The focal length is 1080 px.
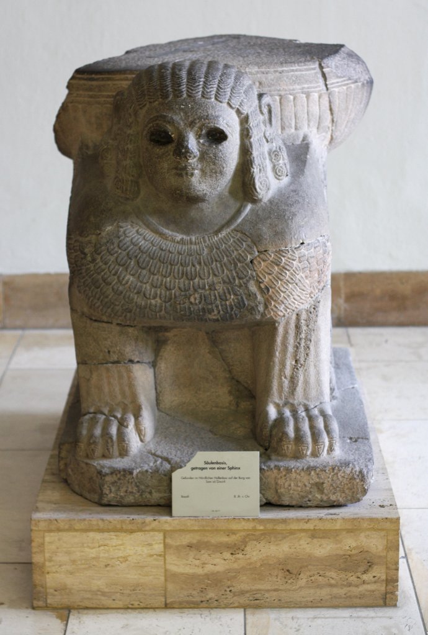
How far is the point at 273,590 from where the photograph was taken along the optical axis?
266 cm

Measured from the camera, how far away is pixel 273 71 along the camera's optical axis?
8.70 ft

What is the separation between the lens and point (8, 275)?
457 centimetres

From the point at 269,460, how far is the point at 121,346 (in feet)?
1.52

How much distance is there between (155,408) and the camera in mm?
2834

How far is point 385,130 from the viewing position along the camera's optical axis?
14.4 feet

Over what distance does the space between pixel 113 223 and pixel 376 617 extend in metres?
1.15

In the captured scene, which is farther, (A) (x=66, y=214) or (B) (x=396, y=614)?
(A) (x=66, y=214)

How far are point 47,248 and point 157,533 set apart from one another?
2190 millimetres

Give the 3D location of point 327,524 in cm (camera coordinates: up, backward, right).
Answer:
(-50, -259, 27)

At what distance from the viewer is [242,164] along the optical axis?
2539 mm

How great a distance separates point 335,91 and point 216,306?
657mm

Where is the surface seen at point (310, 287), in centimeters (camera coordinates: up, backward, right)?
(7, -259, 23)

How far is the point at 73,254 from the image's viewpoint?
8.63 feet

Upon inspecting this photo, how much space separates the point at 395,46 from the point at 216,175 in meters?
2.05

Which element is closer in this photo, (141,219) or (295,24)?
(141,219)

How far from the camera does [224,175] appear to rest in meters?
2.52

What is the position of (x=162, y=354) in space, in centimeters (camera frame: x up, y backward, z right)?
(-10, -283, -14)

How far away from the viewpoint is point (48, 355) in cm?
433

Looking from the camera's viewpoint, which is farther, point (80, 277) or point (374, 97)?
point (374, 97)

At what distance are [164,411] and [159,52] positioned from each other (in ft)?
3.18
